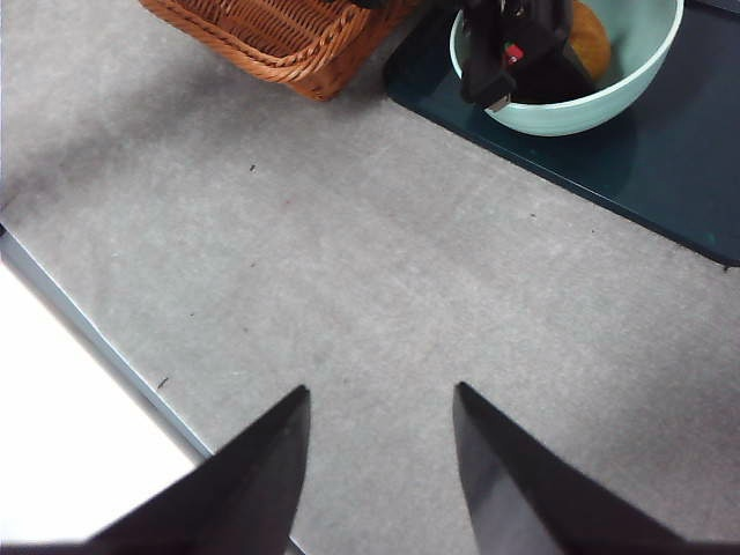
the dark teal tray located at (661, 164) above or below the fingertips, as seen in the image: above
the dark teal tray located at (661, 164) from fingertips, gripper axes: 0.16 metres to the right, 0.02 metres up, 0.20 metres forward
